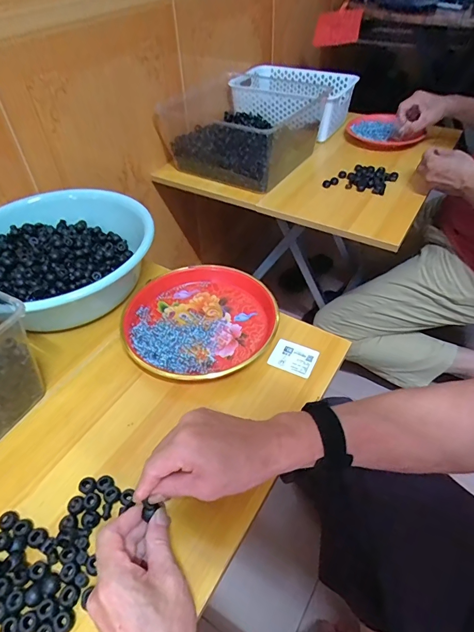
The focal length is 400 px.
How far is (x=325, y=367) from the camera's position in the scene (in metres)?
0.537

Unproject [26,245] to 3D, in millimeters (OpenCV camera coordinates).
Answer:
(-326, -110, 610)

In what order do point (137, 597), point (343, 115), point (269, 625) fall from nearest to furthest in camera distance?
1. point (137, 597)
2. point (269, 625)
3. point (343, 115)

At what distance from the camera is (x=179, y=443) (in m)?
0.331

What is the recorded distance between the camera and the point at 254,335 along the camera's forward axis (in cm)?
56.3

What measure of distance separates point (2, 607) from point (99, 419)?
0.626ft

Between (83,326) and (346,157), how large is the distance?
724 mm

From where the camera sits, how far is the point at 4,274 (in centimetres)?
57.8

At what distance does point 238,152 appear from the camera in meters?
0.865

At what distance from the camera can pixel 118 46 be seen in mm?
676

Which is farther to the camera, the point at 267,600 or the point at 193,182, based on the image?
the point at 193,182

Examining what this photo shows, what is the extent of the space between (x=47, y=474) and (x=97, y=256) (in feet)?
1.100

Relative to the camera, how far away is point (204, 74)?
871 millimetres

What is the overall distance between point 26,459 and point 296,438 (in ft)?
1.013

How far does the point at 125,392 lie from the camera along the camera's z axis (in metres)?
0.503

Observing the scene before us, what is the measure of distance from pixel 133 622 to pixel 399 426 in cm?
26.8

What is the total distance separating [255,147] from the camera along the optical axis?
2.835ft

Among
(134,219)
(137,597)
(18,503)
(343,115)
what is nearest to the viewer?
(137,597)

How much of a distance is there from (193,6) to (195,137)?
22.7cm

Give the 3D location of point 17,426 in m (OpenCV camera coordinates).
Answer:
(-0.261, 0.132, 0.470)

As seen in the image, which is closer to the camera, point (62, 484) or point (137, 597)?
point (137, 597)

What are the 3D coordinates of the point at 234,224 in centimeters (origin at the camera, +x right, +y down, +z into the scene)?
(-0.8, -24.9, 107.2)
